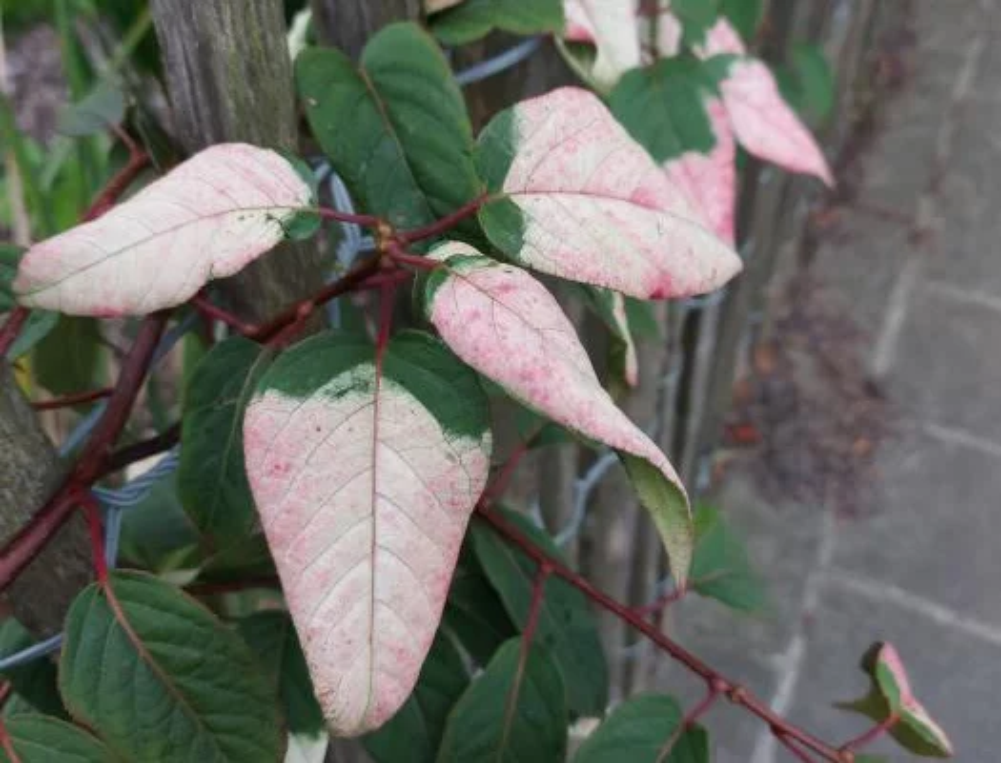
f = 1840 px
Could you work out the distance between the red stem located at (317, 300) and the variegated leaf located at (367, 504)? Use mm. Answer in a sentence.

The distance separating the red stem located at (317, 300) and the variegated leaf located at (367, 504) is roughly 79 millimetres.

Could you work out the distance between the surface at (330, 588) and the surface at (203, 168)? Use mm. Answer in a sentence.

The distance separating the surface at (330, 588) and the surface at (203, 168) is roughly 116 millimetres.

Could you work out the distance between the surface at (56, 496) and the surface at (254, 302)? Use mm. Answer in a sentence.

The distance separating the surface at (56, 496) and the surface at (254, 302) is roughly 95 millimetres.

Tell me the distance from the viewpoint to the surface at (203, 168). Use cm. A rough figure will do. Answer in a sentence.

The range from the camera to the surface at (203, 168) is 48 centimetres.

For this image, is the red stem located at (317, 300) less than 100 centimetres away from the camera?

yes

